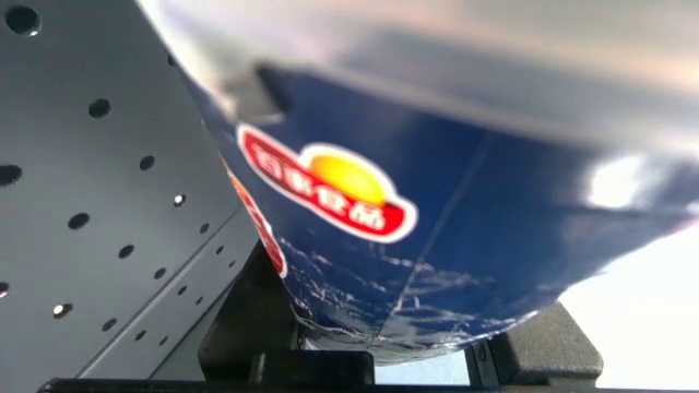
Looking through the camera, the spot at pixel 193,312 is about 7 inches away.
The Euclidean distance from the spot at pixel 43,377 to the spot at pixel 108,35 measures 5 inches.
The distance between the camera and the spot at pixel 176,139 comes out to 4 inches.
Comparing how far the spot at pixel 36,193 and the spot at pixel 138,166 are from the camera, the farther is the spot at pixel 138,166.
